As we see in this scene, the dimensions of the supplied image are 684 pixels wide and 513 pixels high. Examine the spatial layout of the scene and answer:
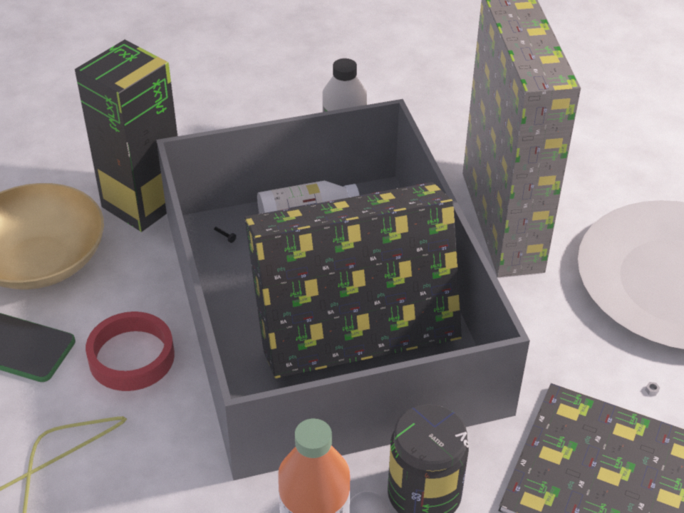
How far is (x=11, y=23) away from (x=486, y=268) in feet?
2.981

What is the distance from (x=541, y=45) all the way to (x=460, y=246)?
0.753 ft

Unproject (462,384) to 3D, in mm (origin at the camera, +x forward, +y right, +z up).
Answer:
(1102, 118, -126)

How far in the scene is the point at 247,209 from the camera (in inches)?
54.52

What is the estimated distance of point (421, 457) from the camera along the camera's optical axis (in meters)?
1.007

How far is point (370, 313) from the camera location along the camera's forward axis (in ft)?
3.826

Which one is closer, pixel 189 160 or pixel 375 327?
pixel 375 327

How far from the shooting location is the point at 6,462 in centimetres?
112.1

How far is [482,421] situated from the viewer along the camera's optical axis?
1157mm

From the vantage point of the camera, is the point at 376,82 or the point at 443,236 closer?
the point at 443,236

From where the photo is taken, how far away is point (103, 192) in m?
1.363

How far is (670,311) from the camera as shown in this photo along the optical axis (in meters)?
1.267

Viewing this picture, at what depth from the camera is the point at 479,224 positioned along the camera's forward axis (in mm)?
1373

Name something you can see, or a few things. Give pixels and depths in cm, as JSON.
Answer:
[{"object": "bowl", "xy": [45, 234], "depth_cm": 135.0}, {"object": "bolt", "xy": [229, 236], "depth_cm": 133.5}]

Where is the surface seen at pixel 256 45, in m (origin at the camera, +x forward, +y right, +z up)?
(1.641, -0.126, 0.309)

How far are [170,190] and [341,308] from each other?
24.0 centimetres

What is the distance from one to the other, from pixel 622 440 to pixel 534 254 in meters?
0.253

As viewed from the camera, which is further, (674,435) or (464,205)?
(464,205)
